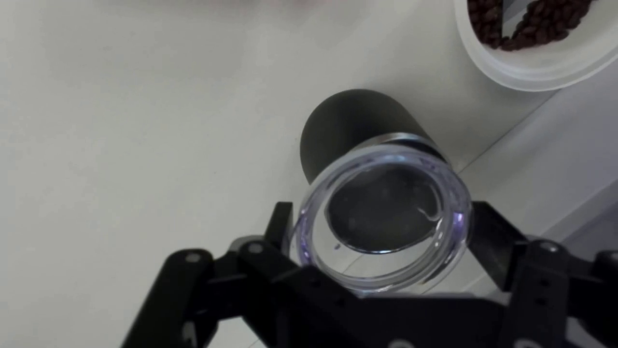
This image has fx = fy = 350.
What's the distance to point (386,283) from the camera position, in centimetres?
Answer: 18.1
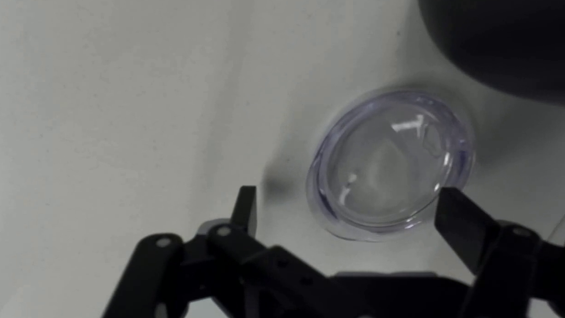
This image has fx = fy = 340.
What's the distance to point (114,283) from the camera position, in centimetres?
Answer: 18.6
